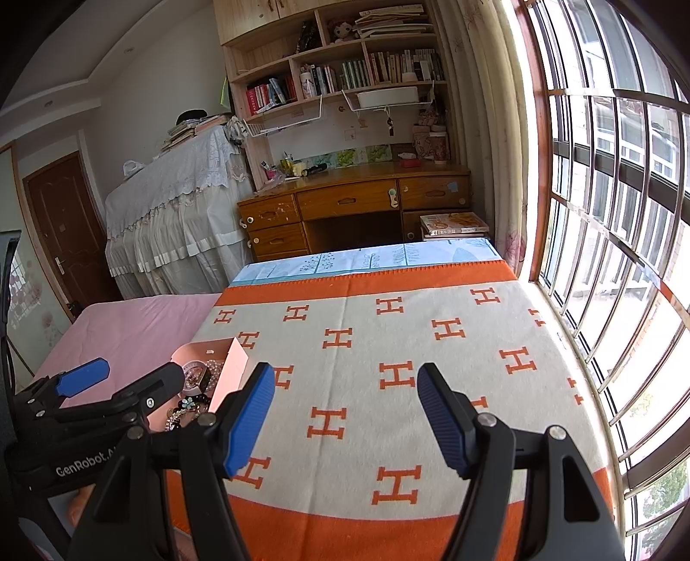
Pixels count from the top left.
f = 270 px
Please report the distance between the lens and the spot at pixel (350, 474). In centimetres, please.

23.6 centimetres

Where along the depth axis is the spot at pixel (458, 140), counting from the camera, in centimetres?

109.0 centimetres

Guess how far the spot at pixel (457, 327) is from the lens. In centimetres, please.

37.9 centimetres

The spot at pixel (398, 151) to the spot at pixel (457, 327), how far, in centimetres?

144.1 centimetres

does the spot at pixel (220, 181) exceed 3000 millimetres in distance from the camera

no

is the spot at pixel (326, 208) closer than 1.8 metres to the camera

yes

